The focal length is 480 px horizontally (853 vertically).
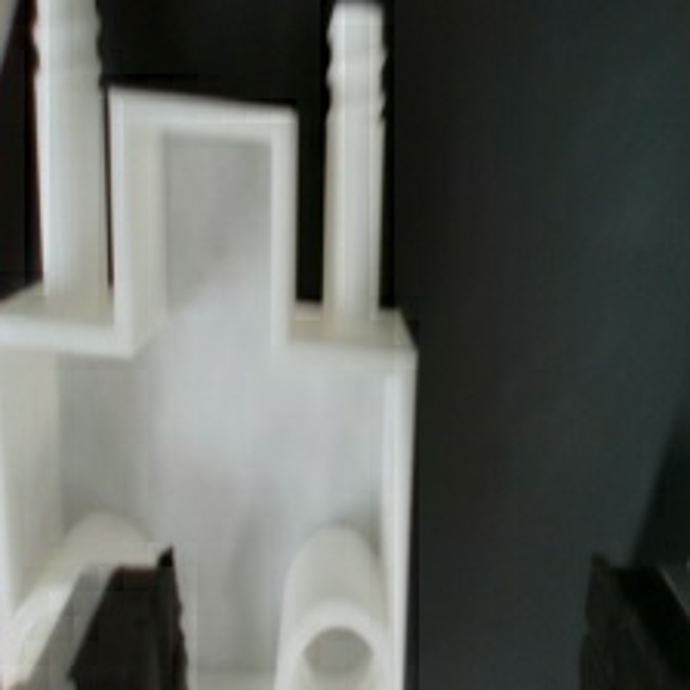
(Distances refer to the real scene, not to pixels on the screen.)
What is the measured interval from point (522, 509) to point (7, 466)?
146 mm

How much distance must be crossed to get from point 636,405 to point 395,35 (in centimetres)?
9.7

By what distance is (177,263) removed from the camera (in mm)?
137

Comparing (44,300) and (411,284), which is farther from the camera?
(411,284)

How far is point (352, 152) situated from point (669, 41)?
0.095 m

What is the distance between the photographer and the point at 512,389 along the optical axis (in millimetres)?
148

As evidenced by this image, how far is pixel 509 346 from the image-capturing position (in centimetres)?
14.7

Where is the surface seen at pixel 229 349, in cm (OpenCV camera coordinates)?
(-3.5, 0.2, 14.1)

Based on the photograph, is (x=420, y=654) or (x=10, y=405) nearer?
(x=10, y=405)

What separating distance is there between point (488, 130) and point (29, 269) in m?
0.131

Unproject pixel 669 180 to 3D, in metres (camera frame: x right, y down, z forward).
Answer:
(0.094, -0.026, 0.143)

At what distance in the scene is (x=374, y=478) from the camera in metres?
0.148

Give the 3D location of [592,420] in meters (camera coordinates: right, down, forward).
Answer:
(0.075, 0.014, 0.151)

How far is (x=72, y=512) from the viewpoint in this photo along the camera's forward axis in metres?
0.145

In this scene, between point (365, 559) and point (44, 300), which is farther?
point (365, 559)

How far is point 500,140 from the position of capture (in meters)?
0.139

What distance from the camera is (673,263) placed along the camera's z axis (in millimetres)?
146

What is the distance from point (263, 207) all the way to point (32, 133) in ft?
0.207

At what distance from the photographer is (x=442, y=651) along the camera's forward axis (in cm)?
15.8

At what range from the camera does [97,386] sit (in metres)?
0.141

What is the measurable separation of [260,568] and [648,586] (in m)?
0.107
